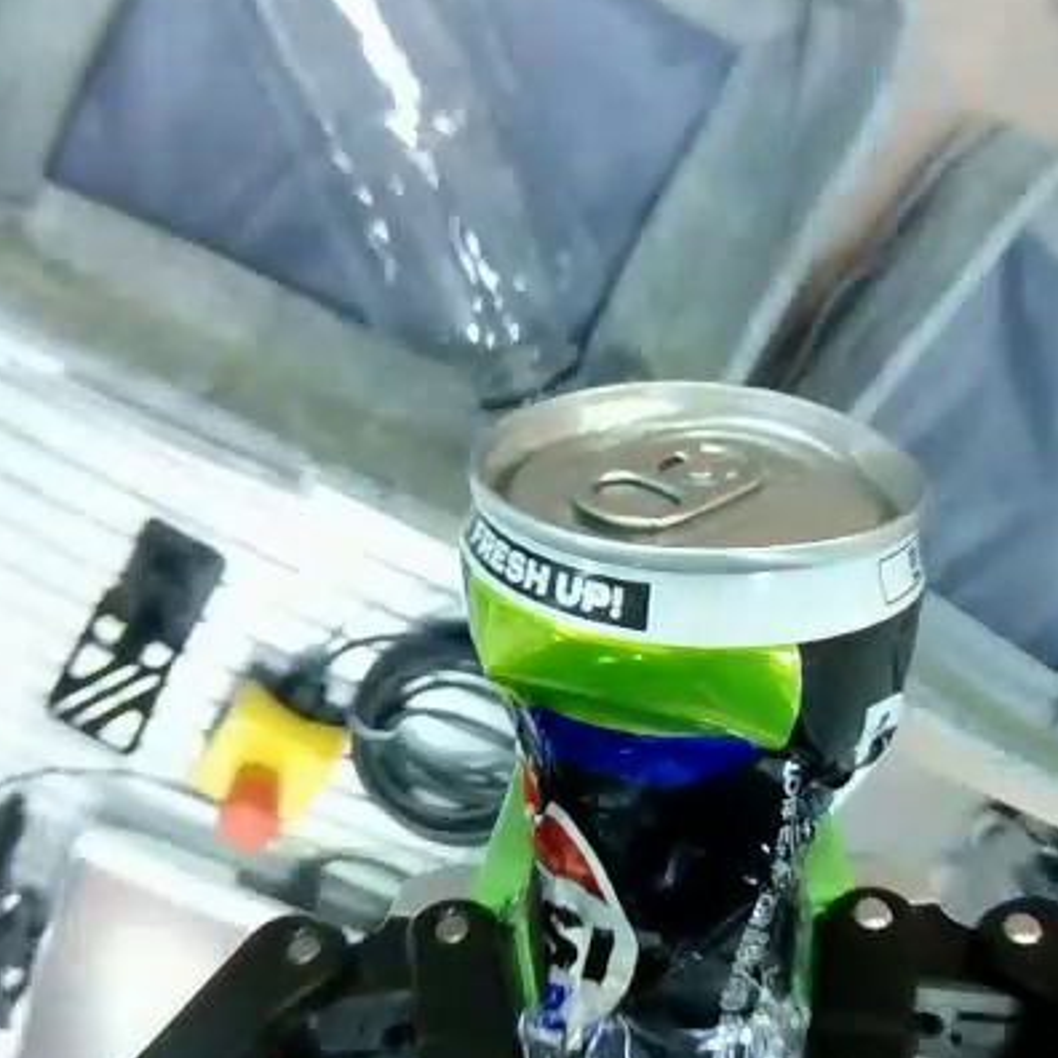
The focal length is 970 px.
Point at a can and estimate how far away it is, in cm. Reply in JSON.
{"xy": [690, 557], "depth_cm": 10.0}
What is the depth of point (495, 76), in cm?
32.4
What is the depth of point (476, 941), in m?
0.101
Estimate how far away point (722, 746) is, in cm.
11.1
